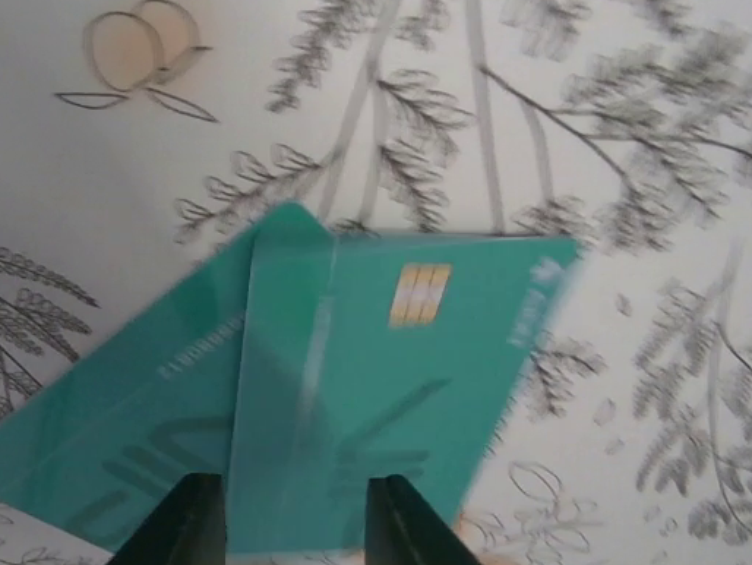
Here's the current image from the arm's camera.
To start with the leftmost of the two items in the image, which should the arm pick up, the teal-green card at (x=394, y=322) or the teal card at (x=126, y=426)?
the teal card
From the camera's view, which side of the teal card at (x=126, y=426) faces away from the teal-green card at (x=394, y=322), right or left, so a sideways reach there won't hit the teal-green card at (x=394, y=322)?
left
